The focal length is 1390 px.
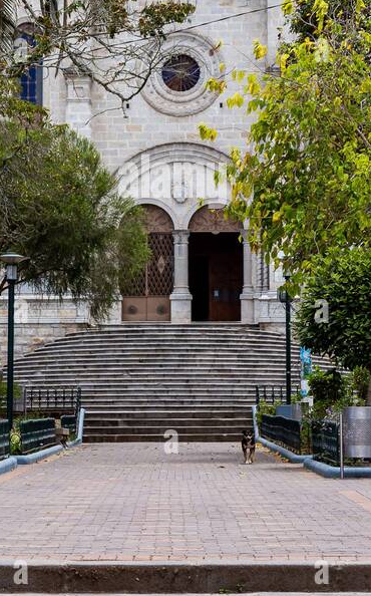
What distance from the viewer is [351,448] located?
16062 millimetres

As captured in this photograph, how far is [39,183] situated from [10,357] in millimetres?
7567

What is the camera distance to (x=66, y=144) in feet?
107

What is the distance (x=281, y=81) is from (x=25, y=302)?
17464 millimetres

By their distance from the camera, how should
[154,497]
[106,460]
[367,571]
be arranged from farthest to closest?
1. [106,460]
2. [154,497]
3. [367,571]

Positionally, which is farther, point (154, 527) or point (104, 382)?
point (104, 382)

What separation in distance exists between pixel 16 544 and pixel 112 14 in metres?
13.2

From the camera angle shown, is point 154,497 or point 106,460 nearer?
point 154,497

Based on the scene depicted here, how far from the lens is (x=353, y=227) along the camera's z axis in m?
21.0

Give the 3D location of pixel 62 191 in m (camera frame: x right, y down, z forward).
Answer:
(-2.65, -2.30, 29.82)

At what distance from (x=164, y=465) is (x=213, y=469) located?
1420 millimetres

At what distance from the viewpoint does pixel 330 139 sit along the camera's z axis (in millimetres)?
21364

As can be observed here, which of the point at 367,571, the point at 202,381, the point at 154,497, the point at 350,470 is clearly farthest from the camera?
the point at 202,381

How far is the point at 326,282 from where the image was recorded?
60.4 feet

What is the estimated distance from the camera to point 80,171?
31966 millimetres

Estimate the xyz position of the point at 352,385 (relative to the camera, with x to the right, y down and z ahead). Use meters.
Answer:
(2.65, 1.39, 22.19)

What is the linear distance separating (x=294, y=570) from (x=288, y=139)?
48.1 feet

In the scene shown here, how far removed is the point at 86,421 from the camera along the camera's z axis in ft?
92.2

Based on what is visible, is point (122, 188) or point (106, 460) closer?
point (106, 460)

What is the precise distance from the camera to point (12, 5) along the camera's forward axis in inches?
869

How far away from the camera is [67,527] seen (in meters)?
9.60

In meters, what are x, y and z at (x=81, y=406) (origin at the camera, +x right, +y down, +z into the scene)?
(-2.16, 2.25, 28.97)

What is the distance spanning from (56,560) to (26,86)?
1410 inches
